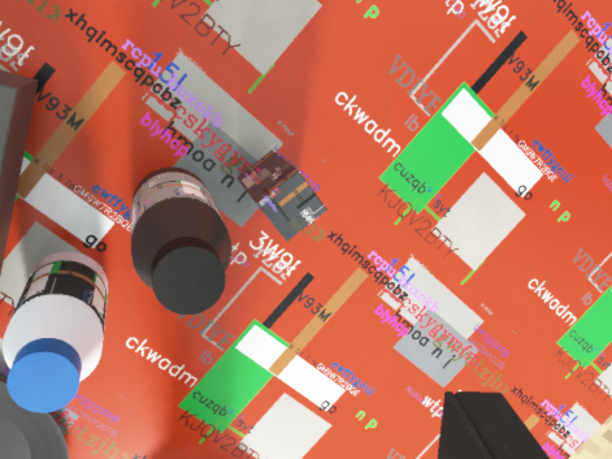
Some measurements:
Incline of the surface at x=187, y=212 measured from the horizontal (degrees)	67 deg
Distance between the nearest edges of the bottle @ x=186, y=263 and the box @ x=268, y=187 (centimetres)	2 cm
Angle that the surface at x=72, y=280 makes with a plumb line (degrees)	0 deg
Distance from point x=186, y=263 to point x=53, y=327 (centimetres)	8 cm
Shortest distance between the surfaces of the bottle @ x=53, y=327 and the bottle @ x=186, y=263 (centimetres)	3 cm
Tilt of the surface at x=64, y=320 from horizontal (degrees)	64 deg
